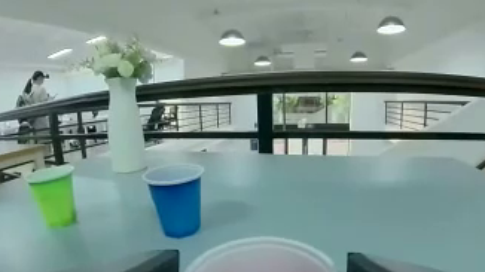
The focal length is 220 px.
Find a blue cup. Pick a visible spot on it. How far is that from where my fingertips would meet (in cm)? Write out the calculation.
Where the fingertips would meet: pixel (249, 249), depth: about 10.7 cm
Blue cup: pixel (173, 185), depth: about 23.5 cm
Forward = object depth - fingertip depth = 23.5 - 10.7 = 12.8 cm
Right of the fingertips: about -9.2 cm
Down from the fingertips: about -0.7 cm
Distance = sqrt(forward^2 + right^2 + down^2) = sqrt(12.8^2 + (-9.2)^2 + (-0.7)^2) = 15.8 cm
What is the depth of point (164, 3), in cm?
415.1
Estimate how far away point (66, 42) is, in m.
4.402
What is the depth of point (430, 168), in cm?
49.9
